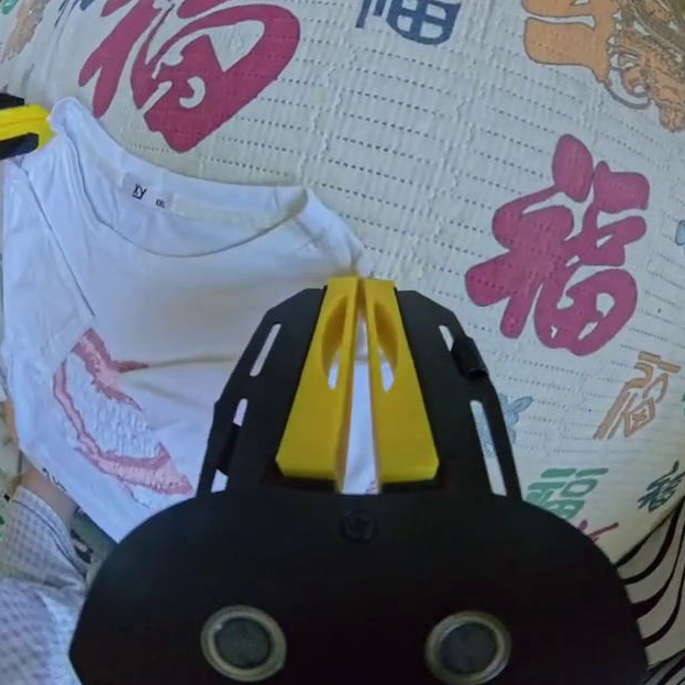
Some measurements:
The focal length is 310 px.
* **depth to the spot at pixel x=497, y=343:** 0.163 m.
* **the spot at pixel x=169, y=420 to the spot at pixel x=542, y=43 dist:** 0.373 m.
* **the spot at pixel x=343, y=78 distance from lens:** 0.117 m.
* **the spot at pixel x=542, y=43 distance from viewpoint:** 0.087 m.
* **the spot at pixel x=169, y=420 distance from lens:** 0.243 m.
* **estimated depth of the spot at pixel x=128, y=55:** 0.122 m.
